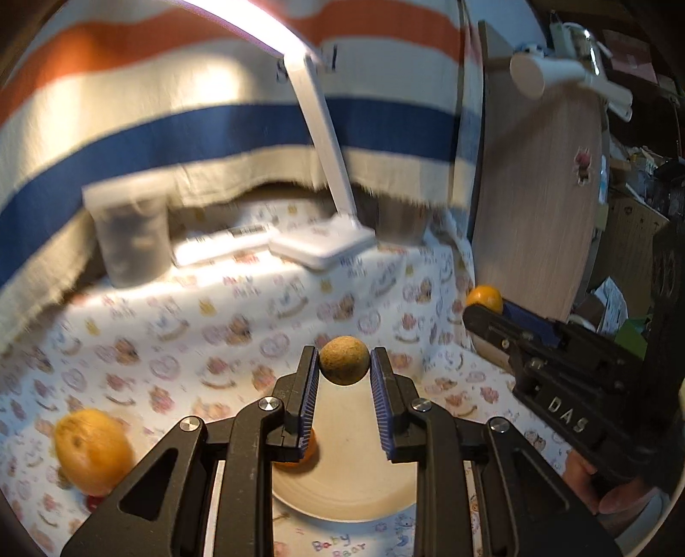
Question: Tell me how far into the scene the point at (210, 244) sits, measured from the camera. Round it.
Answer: approximately 27 cm

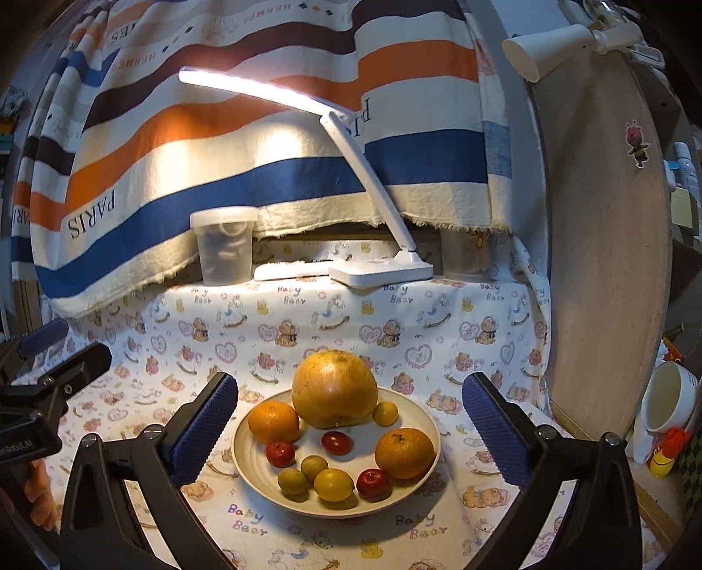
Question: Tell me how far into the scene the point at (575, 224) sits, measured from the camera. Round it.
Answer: approximately 24 cm

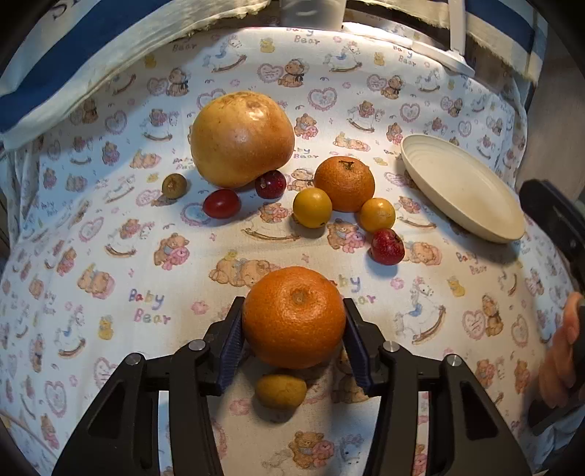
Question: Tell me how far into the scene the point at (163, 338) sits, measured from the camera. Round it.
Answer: approximately 11 cm

